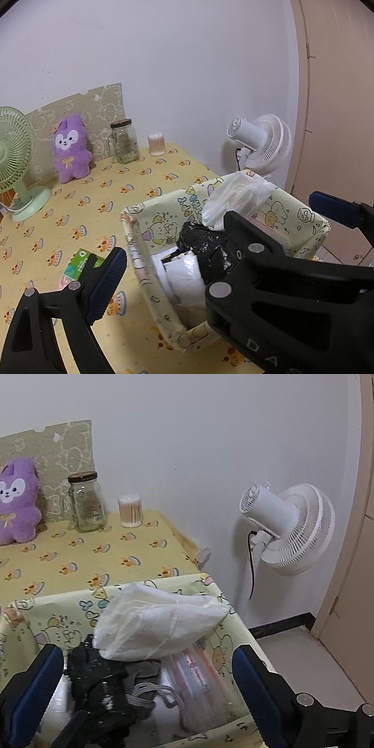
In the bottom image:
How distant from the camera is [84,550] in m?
0.491

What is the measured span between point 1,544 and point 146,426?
19.57 inches

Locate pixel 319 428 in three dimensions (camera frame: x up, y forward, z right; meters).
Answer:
(0.505, 0.760, 0.523)

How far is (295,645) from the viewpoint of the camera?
1.210 meters

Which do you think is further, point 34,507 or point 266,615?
point 266,615

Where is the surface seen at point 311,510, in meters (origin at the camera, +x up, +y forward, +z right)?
(0.142, 0.620, 0.345)

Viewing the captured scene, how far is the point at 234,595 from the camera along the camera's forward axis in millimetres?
1006

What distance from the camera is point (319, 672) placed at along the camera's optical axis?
1054mm

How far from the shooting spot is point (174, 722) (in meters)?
0.189

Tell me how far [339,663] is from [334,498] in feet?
2.706

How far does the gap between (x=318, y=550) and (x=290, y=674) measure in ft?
2.446

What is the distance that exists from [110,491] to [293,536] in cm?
52.0

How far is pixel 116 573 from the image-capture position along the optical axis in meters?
0.418

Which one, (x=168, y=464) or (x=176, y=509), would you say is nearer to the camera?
(x=168, y=464)

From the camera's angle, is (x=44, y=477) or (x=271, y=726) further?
(x=44, y=477)

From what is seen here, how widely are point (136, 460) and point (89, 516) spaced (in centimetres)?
21.6

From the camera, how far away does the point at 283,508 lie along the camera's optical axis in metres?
0.650

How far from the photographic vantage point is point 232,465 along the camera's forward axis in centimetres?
74.0

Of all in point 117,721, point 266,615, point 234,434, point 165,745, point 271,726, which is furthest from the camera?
point 266,615

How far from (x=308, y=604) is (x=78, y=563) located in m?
1.187

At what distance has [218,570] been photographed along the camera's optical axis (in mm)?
918

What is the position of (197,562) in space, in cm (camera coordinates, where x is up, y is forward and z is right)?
(-0.5, 85.8, 3.8)

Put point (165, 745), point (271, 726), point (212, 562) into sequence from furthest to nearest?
point (212, 562) → point (165, 745) → point (271, 726)
